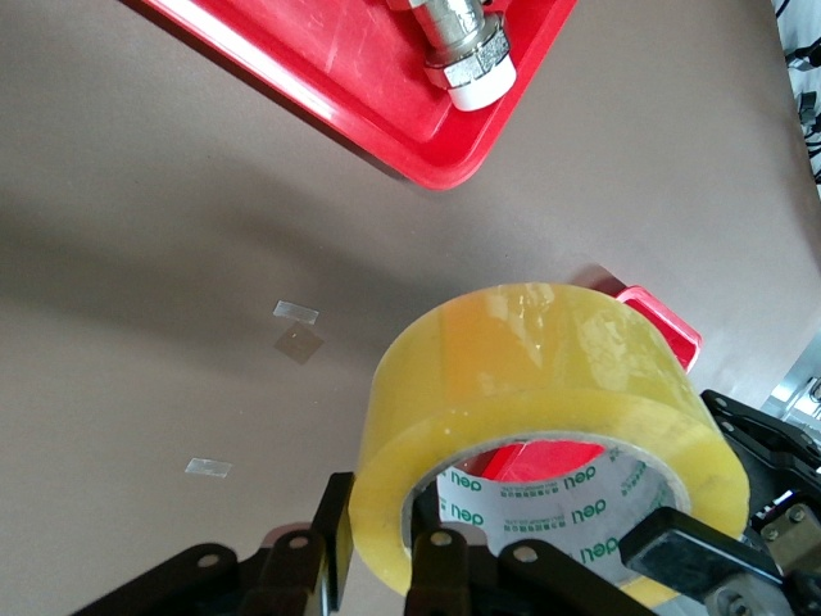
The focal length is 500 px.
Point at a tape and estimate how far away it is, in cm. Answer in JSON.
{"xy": [517, 362], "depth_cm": 11.4}
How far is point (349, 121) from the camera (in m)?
0.268
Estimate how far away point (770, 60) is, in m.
0.495
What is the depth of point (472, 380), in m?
0.115
